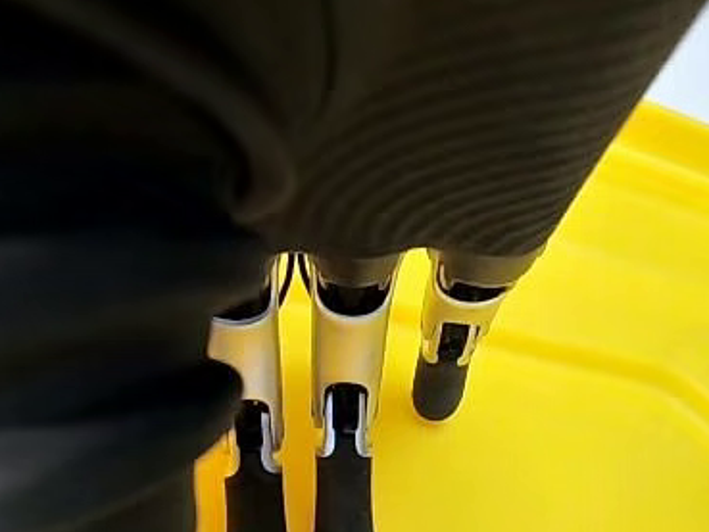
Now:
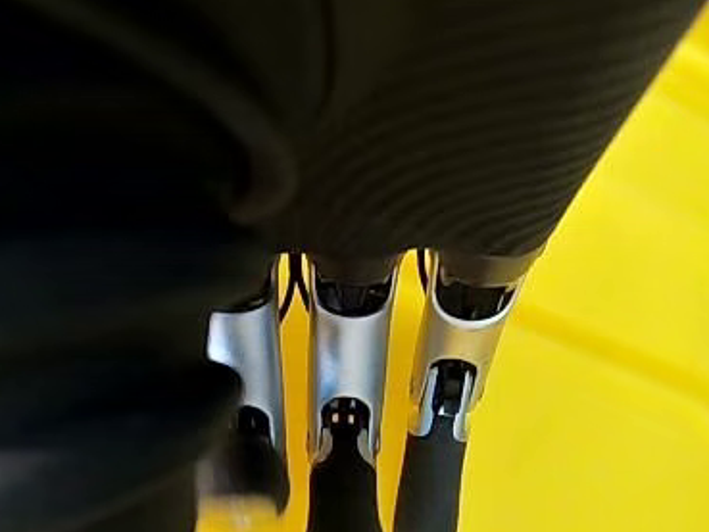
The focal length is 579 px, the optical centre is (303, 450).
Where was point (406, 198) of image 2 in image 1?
on the gripper
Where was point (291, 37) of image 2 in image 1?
on the gripper
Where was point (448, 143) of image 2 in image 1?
on the gripper
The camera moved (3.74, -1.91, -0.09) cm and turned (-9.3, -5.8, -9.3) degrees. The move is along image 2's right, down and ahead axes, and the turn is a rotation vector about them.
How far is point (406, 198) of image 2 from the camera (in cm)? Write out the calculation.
Match in image 1: it moves with the camera, so can't triangulate
Depth by eye ≈ 7.0 cm
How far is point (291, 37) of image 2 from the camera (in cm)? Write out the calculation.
Match in image 1: it moves with the camera, so can't triangulate
Depth by eye ≈ 4.5 cm
